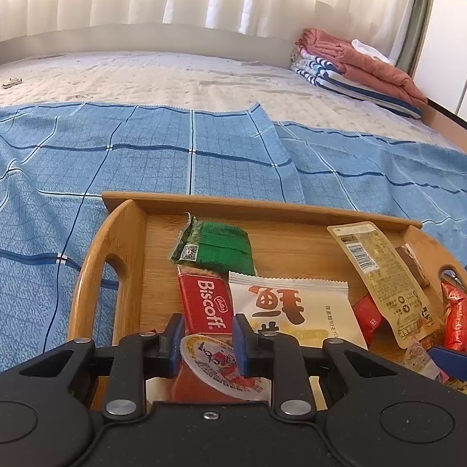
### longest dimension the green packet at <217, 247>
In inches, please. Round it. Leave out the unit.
2

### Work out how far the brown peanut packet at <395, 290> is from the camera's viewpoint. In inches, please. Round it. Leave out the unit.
8

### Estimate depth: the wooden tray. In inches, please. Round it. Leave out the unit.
10

